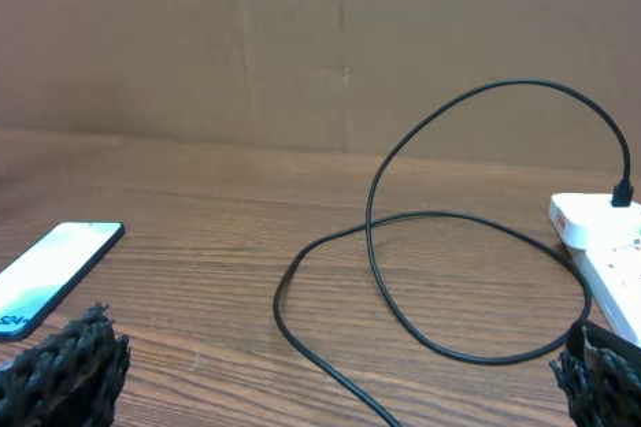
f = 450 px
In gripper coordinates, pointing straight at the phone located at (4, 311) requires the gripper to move down.
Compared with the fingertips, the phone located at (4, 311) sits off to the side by 0.28 metres left.
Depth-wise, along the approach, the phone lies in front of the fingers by 0.21 metres.
